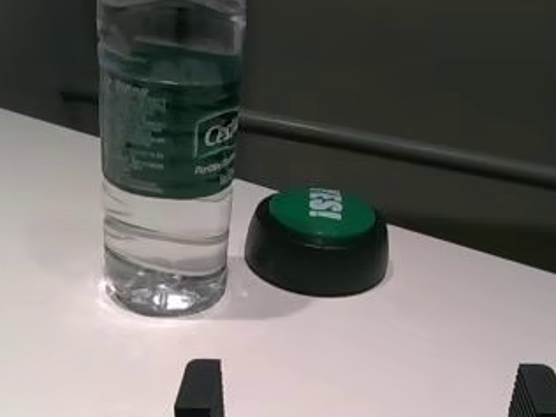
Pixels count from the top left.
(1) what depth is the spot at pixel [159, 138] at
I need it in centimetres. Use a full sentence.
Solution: The spot at pixel [159, 138] has a depth from the camera of 28.3cm.
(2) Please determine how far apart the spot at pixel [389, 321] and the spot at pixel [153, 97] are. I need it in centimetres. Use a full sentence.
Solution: The real-world distance between the spot at pixel [389, 321] and the spot at pixel [153, 97] is approximately 16.7cm.
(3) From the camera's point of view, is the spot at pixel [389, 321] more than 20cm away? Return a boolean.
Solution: true
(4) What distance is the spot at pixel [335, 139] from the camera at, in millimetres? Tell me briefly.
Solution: The depth of the spot at pixel [335, 139] is 751mm.
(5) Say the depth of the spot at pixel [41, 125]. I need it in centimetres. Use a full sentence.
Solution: In this image, the depth of the spot at pixel [41, 125] is roughly 55.6cm.
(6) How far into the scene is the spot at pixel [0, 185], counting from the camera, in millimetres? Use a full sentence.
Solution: The z-distance from the camera to the spot at pixel [0, 185] is 457mm.
